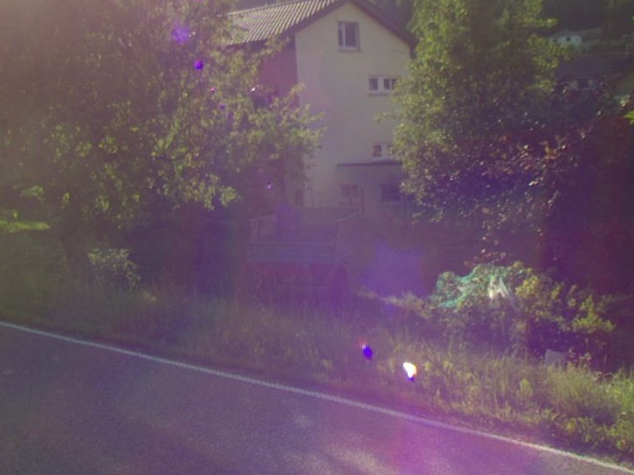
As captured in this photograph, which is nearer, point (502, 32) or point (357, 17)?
point (502, 32)

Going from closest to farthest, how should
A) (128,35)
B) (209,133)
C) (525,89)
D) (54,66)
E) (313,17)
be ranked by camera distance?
(54,66) → (128,35) → (209,133) → (525,89) → (313,17)

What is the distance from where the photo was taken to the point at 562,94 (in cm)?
1701

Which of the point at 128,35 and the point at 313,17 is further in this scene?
the point at 313,17

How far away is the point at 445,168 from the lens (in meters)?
19.2

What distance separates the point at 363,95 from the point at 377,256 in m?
11.9

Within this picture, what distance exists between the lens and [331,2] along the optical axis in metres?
32.5

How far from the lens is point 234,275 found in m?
19.8

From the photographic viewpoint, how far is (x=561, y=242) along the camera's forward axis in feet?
48.8

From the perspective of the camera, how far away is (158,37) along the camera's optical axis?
1368 centimetres

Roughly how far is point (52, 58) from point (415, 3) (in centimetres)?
1254

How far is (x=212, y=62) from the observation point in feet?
43.0

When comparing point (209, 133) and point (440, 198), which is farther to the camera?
point (440, 198)

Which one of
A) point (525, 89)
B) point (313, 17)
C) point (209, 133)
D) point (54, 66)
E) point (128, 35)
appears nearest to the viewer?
point (54, 66)

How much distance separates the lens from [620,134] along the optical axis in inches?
610

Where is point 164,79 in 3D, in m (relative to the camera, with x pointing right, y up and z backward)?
(-2.24, 2.23, -12.26)

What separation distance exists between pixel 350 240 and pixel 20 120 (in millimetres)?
8034

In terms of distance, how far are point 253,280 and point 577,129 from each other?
7393 mm

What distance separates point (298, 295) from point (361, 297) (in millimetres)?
1284

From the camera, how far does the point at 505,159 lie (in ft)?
58.3

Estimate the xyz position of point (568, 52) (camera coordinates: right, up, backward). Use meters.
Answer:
(5.74, 4.13, -19.92)

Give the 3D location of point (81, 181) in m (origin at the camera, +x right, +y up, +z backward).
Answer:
(-3.06, 0.69, -10.92)

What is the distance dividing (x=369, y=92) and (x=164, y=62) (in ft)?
74.1
